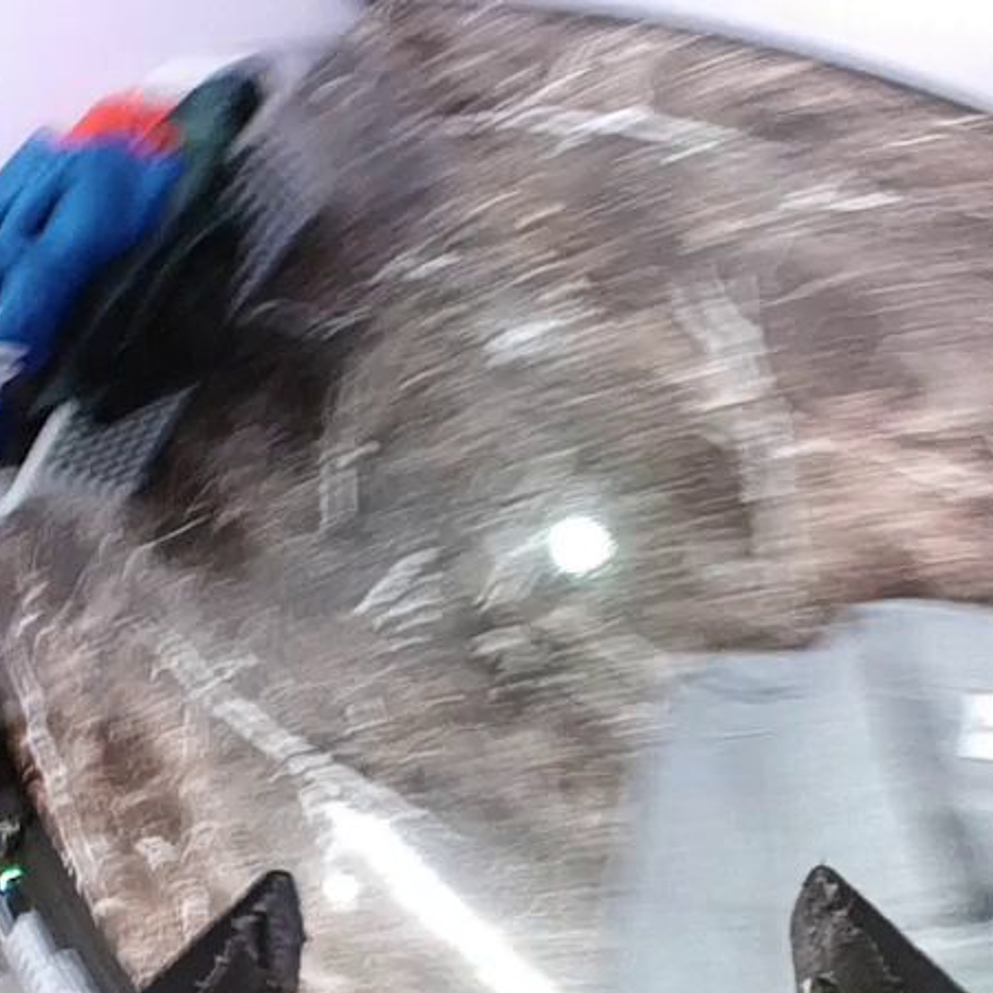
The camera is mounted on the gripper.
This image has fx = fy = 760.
Question: What's the planar correction from the current tool axis to the blue cloth near (x=60, y=210), in mm?
Answer: 272 mm left, then 104 mm up.

Question: How much further along its pointing direction must the tool tip go to reach the level of the blue cloth near (x=60, y=210), in mm?
Answer: 316 mm.

